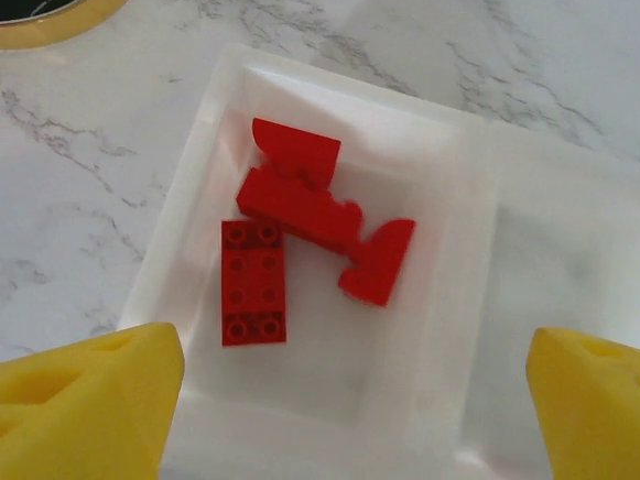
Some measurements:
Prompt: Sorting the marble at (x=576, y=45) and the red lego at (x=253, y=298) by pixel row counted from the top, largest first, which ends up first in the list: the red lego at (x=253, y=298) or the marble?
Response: The red lego

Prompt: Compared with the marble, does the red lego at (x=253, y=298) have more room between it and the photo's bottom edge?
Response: No

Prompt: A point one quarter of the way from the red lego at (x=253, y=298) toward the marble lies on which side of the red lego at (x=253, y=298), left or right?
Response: Right

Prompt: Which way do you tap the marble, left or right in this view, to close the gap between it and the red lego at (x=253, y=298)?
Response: Left

